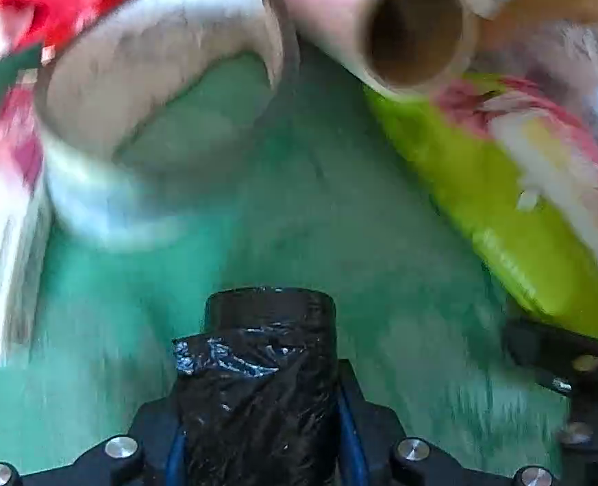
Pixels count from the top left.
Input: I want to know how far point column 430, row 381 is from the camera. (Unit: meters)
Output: approximately 0.139 m
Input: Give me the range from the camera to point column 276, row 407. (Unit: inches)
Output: approximately 3.4 in
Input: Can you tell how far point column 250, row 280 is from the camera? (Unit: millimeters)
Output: approximately 144 mm
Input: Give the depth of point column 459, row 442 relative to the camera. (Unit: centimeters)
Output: approximately 13.1 cm
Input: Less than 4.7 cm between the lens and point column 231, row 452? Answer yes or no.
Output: no
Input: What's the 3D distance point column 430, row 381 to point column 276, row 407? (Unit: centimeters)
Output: approximately 7.5 cm
